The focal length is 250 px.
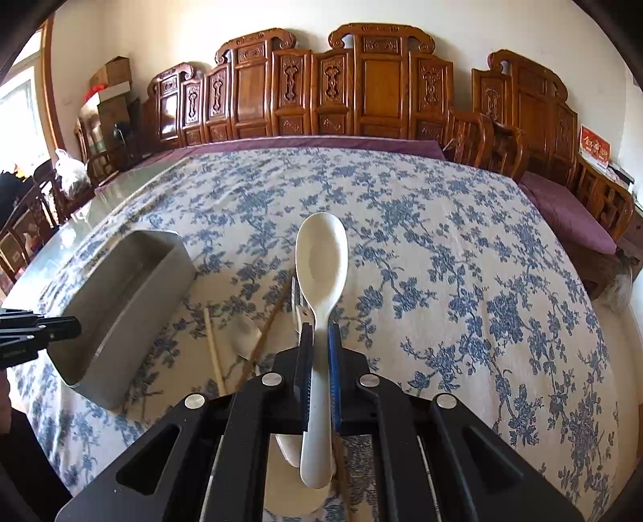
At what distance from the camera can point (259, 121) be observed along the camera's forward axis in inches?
46.10

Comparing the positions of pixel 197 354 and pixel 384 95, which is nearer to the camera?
pixel 197 354

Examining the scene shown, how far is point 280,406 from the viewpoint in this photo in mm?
71

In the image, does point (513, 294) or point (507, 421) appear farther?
point (513, 294)

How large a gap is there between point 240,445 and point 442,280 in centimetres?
25.3

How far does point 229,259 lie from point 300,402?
25.1 centimetres

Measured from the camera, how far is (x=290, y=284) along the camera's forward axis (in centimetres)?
25.7

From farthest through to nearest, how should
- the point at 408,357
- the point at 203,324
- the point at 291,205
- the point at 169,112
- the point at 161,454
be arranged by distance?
the point at 169,112, the point at 291,205, the point at 203,324, the point at 408,357, the point at 161,454

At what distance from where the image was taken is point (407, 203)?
366 mm

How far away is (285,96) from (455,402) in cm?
141.2

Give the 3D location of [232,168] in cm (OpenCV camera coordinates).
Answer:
(-21.1, -24.7, 53.3)

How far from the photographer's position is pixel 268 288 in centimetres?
25.6

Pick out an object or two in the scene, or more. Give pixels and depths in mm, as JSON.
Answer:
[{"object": "white spoon", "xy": [321, 257], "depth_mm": 152}]

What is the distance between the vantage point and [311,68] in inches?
37.58

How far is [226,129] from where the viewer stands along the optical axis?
124.1 cm

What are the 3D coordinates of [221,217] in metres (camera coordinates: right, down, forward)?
(-0.154, -0.085, 0.361)

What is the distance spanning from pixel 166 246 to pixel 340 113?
1.126 meters

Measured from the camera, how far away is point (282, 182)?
0.443 meters
